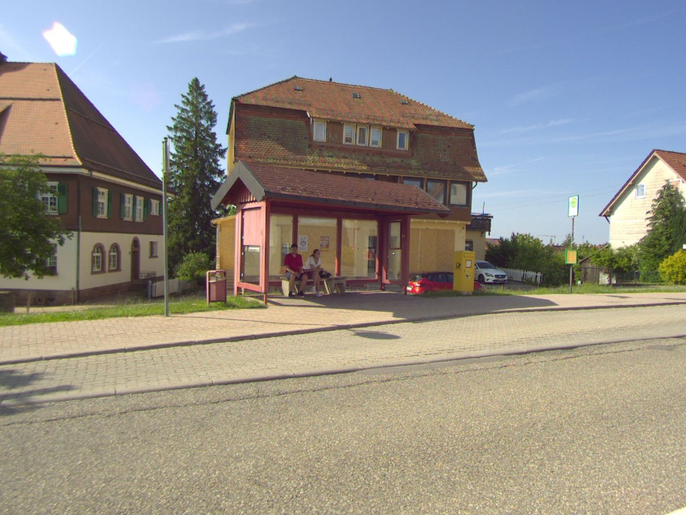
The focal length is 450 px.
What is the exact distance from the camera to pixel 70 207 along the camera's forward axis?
2745 cm

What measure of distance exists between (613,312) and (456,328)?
5.58 metres

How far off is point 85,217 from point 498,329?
91.9 ft

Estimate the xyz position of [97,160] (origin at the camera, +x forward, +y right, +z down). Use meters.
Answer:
(29.80, -16.22, -6.18)

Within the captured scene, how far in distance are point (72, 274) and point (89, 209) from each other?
14.1 feet

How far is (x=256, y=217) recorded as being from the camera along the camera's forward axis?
420 inches

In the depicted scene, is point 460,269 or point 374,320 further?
point 460,269

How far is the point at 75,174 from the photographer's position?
90.1ft

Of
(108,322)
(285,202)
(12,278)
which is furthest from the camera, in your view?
(12,278)

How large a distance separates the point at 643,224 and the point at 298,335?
45.6 meters

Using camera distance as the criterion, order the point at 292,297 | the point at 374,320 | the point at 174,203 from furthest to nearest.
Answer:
the point at 174,203 → the point at 292,297 → the point at 374,320

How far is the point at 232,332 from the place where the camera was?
7.52 m

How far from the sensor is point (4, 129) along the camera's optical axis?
28880 mm

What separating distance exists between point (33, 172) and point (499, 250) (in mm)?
31327

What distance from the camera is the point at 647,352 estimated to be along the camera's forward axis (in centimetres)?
728

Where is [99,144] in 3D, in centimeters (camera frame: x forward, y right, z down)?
(3252, -1761, -782)

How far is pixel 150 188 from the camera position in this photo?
3741 cm

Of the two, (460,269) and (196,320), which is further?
(460,269)

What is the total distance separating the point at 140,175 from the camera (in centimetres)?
3612

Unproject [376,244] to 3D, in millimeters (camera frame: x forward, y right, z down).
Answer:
(14439, 1080, -403)

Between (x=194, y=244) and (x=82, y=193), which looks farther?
(x=194, y=244)

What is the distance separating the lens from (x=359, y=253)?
2788 centimetres

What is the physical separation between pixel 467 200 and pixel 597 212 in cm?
2572
